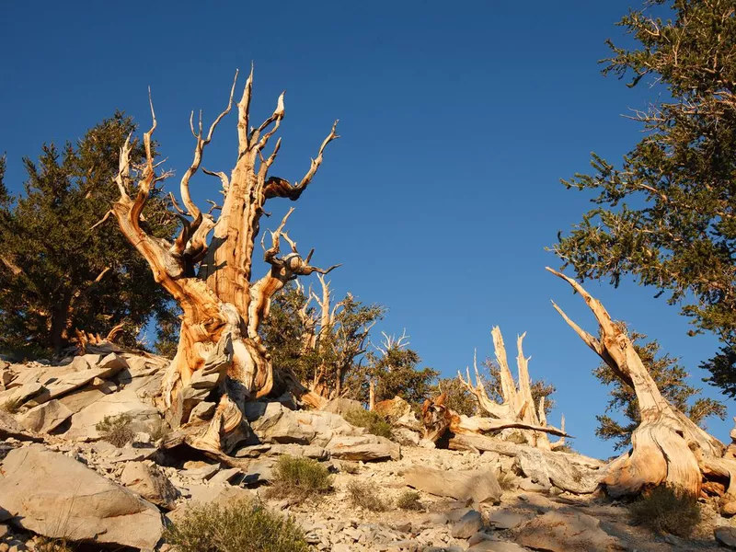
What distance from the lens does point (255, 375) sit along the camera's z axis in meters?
13.9

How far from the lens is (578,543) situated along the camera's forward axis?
6980 mm

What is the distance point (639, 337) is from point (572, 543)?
17.6 metres

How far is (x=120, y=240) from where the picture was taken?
1945 cm

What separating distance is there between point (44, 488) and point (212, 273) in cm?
970

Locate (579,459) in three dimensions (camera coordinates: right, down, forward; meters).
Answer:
(4.91, 4.26, 14.25)

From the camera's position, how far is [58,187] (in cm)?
2031

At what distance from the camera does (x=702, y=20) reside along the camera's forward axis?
47.9 feet

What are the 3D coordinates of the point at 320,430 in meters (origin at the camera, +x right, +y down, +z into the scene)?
(-1.03, 3.35, 13.34)

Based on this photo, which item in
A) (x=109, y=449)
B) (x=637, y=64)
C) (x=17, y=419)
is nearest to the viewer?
(x=109, y=449)

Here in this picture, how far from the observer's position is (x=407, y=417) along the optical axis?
16.8 meters

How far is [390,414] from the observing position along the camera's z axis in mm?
17219

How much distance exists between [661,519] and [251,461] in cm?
663

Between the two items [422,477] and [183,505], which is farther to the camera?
[422,477]

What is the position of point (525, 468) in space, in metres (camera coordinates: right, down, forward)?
(2.88, 3.52, 11.19)

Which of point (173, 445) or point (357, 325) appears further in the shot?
point (357, 325)

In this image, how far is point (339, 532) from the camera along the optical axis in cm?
728

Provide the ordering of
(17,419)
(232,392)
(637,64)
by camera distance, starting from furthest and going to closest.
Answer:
(637,64)
(232,392)
(17,419)

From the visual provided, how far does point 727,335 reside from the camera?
1298cm

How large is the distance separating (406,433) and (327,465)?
5.18 meters

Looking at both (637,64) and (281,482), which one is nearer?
(281,482)

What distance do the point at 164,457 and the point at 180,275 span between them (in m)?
5.25

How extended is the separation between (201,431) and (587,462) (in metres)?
8.74
